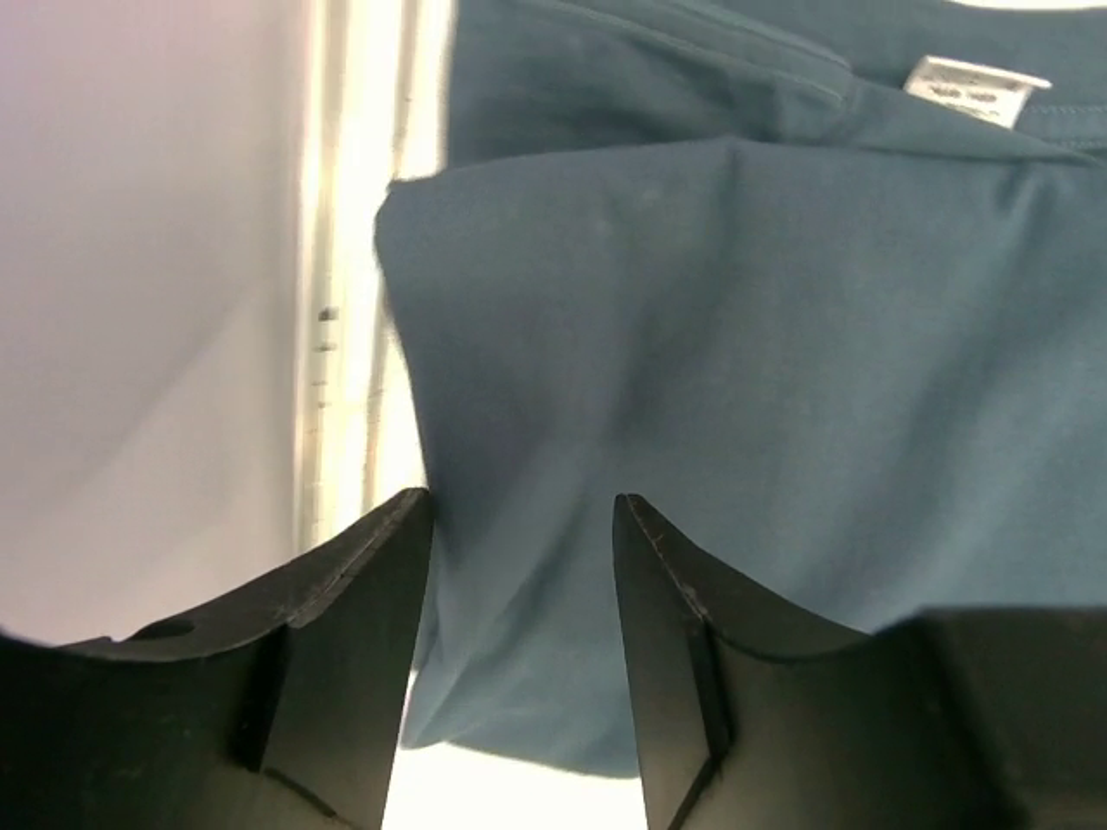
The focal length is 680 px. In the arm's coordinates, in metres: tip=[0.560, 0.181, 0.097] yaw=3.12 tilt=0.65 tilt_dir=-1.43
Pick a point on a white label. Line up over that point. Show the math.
White label: at (990, 94)
Going straight down, the gripper lands at: (536, 470)
Offset right in the image ≈ 0.108 m
Offset up in the image ≈ 0.091 m
Image right, in the arm's axes = (cos(yaw), sin(yaw)) = (cos(3.12), sin(3.12)) = (-1.000, 0.022)
Image up, in the arm's axes = (-sin(yaw), cos(yaw)) = (-0.022, -1.000)
Move = offset right × image right + offset up × image up = 0.108 × (-1.000, 0.022) + 0.091 × (-0.022, -1.000) = (-0.110, -0.089) m
New position = tip + move = (0.560, 0.181) + (-0.110, -0.089) = (0.450, 0.092) m
Length of the move = √((-0.110)² + (-0.089)²) = 0.141 m
Lined up already (within 0.02 m)? 0.141 ≥ 0.02, so no
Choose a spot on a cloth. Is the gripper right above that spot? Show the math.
Cloth: at (720, 277)
Going straight down, the gripper lands at: (536, 470)
Offset right in the image ≈ 0.044 m
Offset up in the image ≈ 0.047 m
Image right, in the arm's axes = (cos(yaw), sin(yaw)) = (cos(3.12), sin(3.12)) = (-1.000, 0.022)
Image up, in the arm's axes = (-sin(yaw), cos(yaw)) = (-0.022, -1.000)
Move = offset right × image right + offset up × image up = 0.044 × (-1.000, 0.022) + 0.047 × (-0.022, -1.000) = (-0.045, -0.046) m
New position = tip + move = (0.560, 0.181) + (-0.045, -0.046) = (0.515, 0.135) m
Length of the move = √((-0.045)² + (-0.046)²) = 0.064 m
Lined up (within 0.02 m)? 0.064 ≥ 0.02, so no
